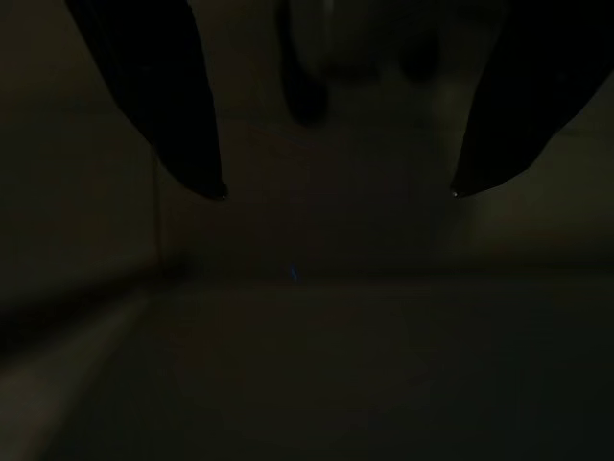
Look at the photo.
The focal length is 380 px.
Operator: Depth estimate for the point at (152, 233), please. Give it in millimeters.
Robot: Approx. 657 mm.
